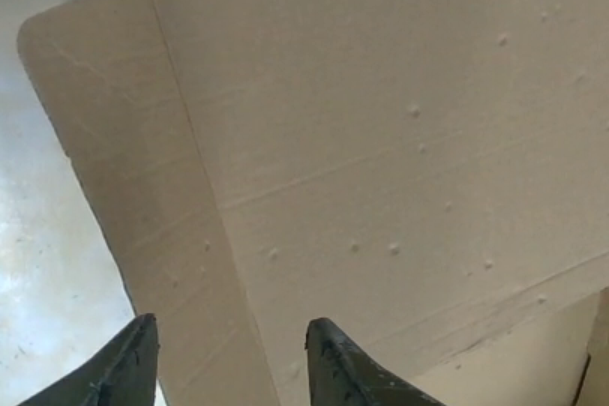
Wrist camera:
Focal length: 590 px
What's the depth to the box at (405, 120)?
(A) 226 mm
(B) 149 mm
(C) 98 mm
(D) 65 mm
(A) 226 mm
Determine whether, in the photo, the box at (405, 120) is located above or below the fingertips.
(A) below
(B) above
(B) above
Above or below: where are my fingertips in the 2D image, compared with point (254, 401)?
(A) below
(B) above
(B) above
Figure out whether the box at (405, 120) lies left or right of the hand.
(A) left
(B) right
(B) right
